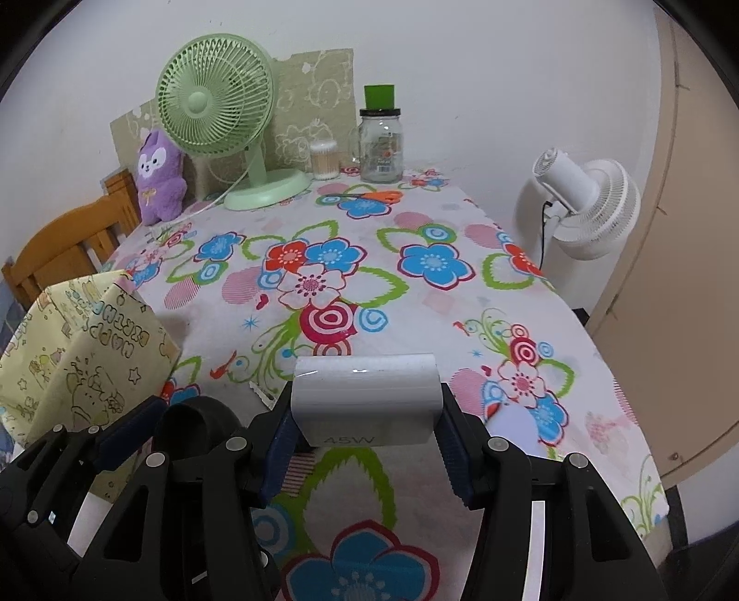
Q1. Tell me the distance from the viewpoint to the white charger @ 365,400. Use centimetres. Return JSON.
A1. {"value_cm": 9.7}

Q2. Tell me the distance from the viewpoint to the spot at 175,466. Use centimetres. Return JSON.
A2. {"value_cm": 6.3}

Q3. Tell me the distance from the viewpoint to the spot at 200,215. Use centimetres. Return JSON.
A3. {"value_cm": 45.6}

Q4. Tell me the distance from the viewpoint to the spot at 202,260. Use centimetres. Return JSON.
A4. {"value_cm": 32.9}

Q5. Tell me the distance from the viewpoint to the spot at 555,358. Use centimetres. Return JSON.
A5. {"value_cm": 19.8}

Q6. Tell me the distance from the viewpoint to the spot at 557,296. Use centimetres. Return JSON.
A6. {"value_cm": 25.0}

